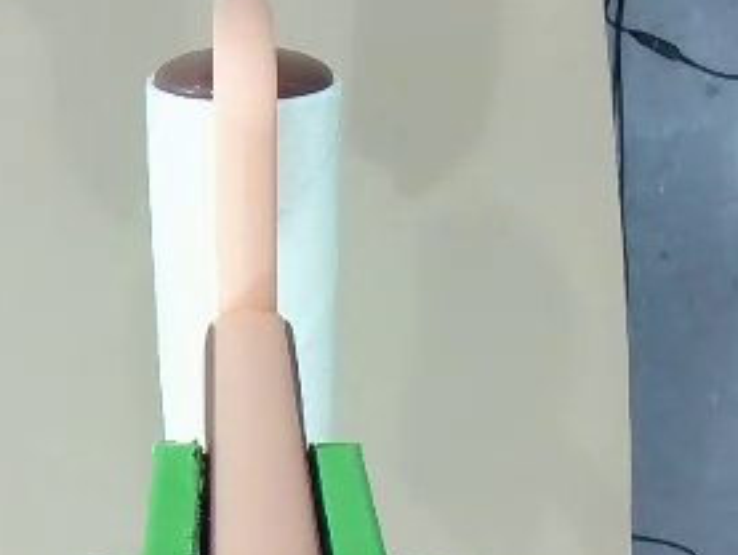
Question: depth from camera for the surface at (416, 134)
[cm] Tell me briefly.
Answer: 34.4cm from the camera.

Question: Could you estimate how far the surface at (59, 185) is from the camera, in cm? Tell me briefly.
Answer: 36.9cm or so.

Question: Find the distance between the surface at (720, 169) and the surface at (654, 78). [cm] Answer in a sentence.
Answer: I get 14.3cm.

Question: What is the distance between the camera and the surface at (150, 542), in cm? Tell me briefly.
Answer: Somewhere near 12.2cm.

Question: is the surface at (22, 89) more distant from the lens than the surface at (731, 316)
(Y/N)
Answer: N

